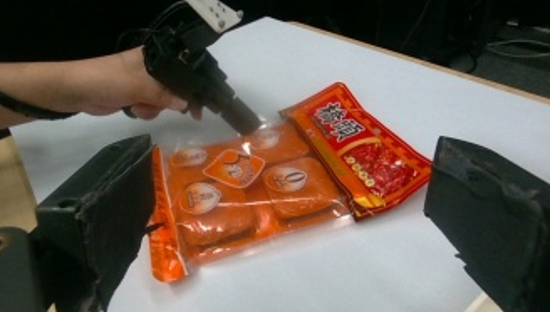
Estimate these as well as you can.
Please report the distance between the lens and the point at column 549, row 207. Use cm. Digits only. 7
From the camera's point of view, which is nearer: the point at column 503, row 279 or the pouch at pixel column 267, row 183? point at column 503, row 279
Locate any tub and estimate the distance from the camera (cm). Not in this picture
